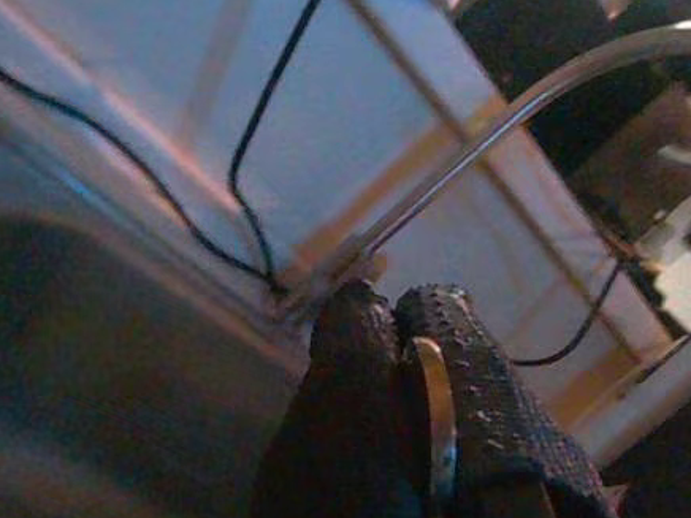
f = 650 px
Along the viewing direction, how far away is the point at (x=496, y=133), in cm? Approx. 45.5 cm
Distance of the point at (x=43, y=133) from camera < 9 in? Nope
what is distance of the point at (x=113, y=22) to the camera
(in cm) Approx. 39.9 cm
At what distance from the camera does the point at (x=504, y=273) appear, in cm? Approx. 59.2 cm
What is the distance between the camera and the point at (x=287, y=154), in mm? Approx. 470 mm
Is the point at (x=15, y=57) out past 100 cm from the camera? Nope
